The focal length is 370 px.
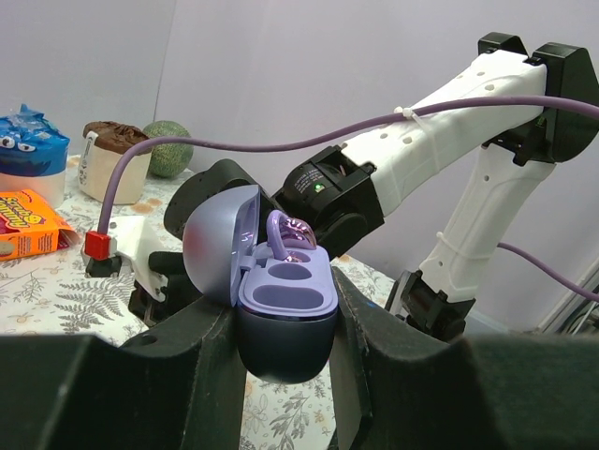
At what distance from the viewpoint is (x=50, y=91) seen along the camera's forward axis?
0.703m

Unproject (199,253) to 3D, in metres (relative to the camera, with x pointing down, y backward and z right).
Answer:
(0.007, -0.097, -0.024)

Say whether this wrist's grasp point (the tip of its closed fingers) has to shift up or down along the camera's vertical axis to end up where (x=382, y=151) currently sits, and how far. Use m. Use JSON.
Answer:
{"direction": "up", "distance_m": 0.082}

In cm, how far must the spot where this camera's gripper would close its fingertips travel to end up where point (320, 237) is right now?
14.1

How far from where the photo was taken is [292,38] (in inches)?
30.37

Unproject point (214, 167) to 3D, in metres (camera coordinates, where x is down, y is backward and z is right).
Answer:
(-0.046, -0.275, -0.058)

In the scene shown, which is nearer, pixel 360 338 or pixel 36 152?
pixel 360 338

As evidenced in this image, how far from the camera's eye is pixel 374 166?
29.9 cm

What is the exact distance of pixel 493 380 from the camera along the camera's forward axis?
0.033m

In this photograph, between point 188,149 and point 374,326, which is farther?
point 188,149

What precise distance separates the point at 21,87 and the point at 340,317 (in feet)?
2.629

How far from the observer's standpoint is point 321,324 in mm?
90

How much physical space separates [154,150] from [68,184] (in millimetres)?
173

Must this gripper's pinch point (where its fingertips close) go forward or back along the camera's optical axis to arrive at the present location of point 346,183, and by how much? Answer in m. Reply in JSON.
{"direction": "forward", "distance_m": 0.144}

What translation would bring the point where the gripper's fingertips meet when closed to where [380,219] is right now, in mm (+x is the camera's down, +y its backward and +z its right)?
(-25, -167, 77)

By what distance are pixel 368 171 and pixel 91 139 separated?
51.6cm

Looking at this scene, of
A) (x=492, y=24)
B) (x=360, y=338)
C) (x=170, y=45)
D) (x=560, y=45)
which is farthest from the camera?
(x=170, y=45)

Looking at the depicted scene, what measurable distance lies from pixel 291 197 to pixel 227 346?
0.231m

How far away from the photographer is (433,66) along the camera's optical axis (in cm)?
68.3

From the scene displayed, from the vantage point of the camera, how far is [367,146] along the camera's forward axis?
0.316 metres

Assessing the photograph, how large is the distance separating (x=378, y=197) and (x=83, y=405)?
0.288 meters

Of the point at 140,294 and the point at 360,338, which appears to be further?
the point at 140,294

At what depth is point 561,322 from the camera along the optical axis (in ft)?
2.288

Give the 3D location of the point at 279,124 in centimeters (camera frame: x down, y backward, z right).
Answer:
(-23.7, -83.6, -2.9)

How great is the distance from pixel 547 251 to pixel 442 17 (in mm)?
477

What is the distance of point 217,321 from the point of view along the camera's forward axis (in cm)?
8.8

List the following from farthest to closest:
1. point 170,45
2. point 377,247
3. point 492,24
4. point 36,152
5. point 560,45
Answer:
point 170,45, point 377,247, point 492,24, point 36,152, point 560,45
